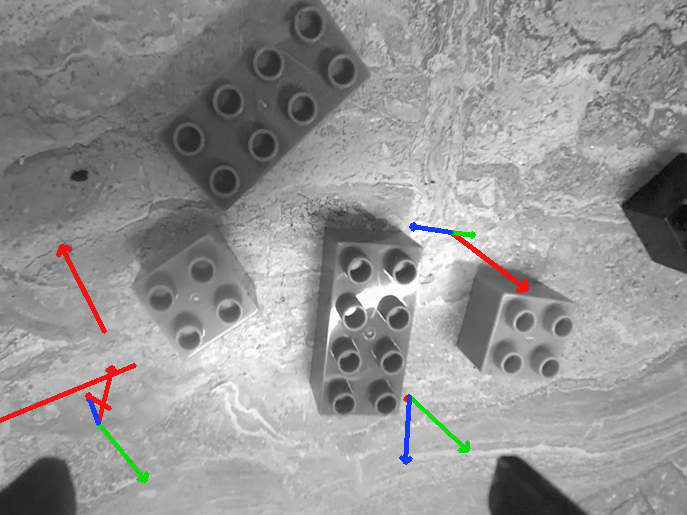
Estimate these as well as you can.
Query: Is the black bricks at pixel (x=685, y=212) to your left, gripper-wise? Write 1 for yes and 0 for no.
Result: 0
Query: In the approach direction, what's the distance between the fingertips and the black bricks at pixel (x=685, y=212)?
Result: Roughly 8.8 centimeters ahead of the tips.
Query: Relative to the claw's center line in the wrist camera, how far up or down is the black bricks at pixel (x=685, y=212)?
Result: Roughly 2.0 centimeters up.
